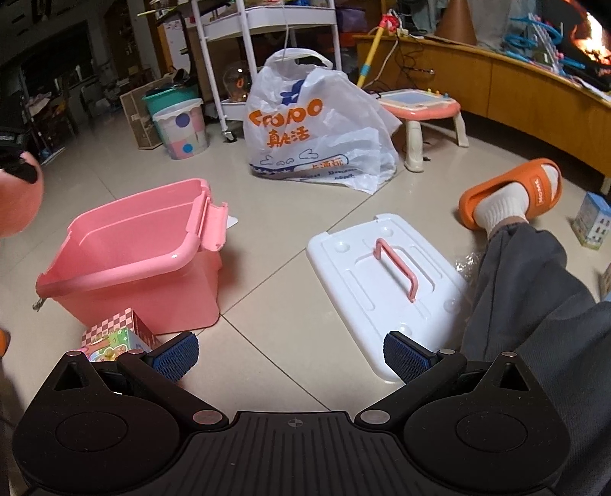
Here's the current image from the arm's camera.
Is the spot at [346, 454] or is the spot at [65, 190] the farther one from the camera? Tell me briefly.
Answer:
the spot at [65, 190]
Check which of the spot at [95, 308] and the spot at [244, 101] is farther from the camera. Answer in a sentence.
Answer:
The spot at [244, 101], it's more distant.
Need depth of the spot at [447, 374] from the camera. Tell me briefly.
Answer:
Roughly 0.07 m from the viewpoint.
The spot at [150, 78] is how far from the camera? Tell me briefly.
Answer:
About 2.82 m from the camera.
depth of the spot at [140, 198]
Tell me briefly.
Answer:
Somewhere near 0.41 m.
